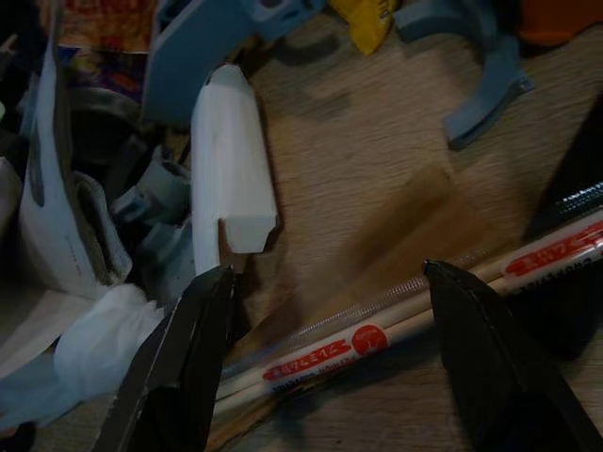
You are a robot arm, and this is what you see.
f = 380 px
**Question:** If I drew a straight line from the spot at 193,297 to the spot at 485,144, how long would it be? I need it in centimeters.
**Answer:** 10.8

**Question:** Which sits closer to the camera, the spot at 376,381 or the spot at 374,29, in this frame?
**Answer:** spot at 376,381

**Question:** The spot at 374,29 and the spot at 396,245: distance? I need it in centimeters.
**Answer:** 9.5

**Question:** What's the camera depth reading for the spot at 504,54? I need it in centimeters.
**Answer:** 12.6

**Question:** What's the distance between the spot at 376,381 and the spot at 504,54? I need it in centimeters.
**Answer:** 11.9

